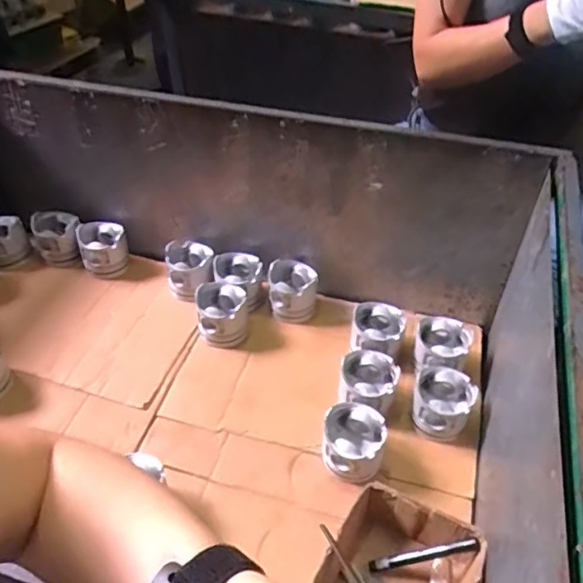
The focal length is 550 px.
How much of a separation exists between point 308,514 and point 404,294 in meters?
0.450

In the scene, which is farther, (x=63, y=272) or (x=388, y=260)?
(x=63, y=272)

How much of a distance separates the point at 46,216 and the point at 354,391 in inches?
28.41

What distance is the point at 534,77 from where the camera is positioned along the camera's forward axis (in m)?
0.854

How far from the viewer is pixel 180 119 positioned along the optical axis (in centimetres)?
94.9

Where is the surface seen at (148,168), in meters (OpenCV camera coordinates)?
(-0.276, -0.238, 1.060)

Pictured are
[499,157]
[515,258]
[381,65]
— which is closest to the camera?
[499,157]

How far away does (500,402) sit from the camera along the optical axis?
807 millimetres

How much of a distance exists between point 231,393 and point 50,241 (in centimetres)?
49.6

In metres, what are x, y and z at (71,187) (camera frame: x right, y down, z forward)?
(-0.460, -0.218, 1.151)

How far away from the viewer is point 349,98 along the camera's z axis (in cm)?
140.7

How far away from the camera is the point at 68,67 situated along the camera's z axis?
7.672ft

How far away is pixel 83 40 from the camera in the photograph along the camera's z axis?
224.3cm

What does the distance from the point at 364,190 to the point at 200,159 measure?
324 millimetres

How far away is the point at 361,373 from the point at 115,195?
0.636 meters

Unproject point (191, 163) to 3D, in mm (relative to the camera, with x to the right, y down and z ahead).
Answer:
(-191, -244, 1046)

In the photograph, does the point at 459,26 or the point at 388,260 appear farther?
the point at 388,260

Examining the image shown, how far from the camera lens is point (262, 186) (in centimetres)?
95.0

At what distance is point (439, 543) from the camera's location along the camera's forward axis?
2.359 ft

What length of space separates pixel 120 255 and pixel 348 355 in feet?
1.744

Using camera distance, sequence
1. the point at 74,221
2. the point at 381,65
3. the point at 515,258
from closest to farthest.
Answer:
the point at 515,258 < the point at 74,221 < the point at 381,65

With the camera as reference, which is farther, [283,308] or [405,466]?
[283,308]

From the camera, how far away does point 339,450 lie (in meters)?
0.788
